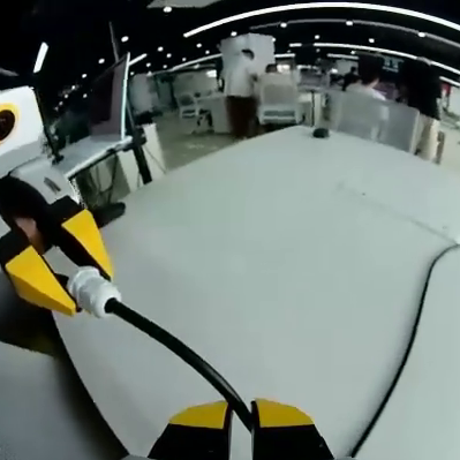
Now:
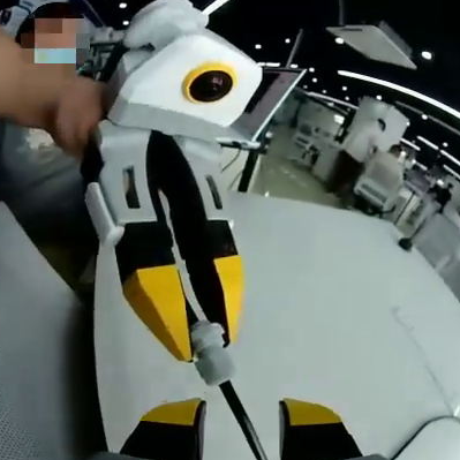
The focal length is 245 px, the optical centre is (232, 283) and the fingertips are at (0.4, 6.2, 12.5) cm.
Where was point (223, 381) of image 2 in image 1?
[105, 301]
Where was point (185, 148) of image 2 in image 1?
[20, 174]
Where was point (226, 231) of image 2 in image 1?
[68, 202]
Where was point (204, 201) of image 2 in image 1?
[44, 195]
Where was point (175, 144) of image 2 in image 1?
[13, 177]
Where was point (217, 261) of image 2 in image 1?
[65, 224]
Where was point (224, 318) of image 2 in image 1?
[93, 261]
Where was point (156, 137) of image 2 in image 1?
out of view
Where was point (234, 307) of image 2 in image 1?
[97, 248]
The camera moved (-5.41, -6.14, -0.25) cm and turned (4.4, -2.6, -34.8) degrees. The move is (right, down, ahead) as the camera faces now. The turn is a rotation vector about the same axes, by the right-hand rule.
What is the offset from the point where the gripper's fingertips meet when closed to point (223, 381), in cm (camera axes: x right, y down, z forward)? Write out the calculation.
Same point in image 1: (105, 301)
Lens distortion: too large to triangulate
Estimated depth: about 11.3 cm
Right of the camera: about -0.5 cm
Down from the camera: about 4.8 cm
Offset = (right, down, depth) - fingertips = (-0.5, 4.8, 11.3) - (0.4, 6.2, 12.5) = (-0.9, -1.4, -1.2) cm
If I closed now, would that point be between the fingertips? maybe
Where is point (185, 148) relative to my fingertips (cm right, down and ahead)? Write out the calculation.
Same point in image 1: (20, 174)
Lens distortion: too large to triangulate
Estimated depth: about 13.6 cm
Right of the camera: about -3.0 cm
Down from the camera: about -8.5 cm
Offset = (right, down, depth) - fingertips = (-3.0, -8.5, 13.6) - (0.4, 6.2, 12.5) = (-3.4, -14.7, 1.1) cm
If I closed now, would that point be between the fingertips? no
